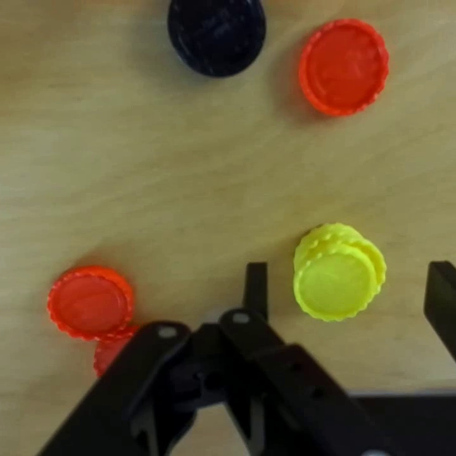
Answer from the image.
Prompt: Any idea how wide the yellow disc located at x=335, y=277 is, in mm? Digits only.
Response: 32

Prompt: Give me the range from the camera to the yellow disc located at x=335, y=277. (Unit: mm) Digits only.
Response: 178

